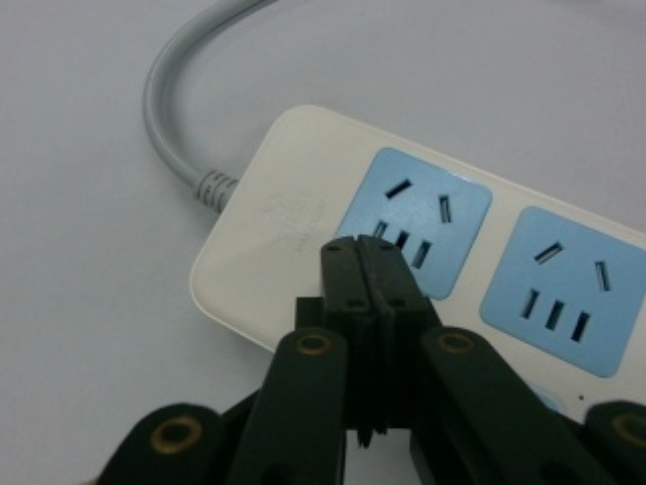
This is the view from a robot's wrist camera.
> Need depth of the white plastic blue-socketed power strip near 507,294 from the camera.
roughly 11 centimetres
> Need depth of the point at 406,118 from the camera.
roughly 16 centimetres
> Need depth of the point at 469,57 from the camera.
roughly 17 centimetres
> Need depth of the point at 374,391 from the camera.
roughly 8 centimetres
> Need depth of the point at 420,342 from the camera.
roughly 7 centimetres
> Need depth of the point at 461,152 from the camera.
roughly 16 centimetres
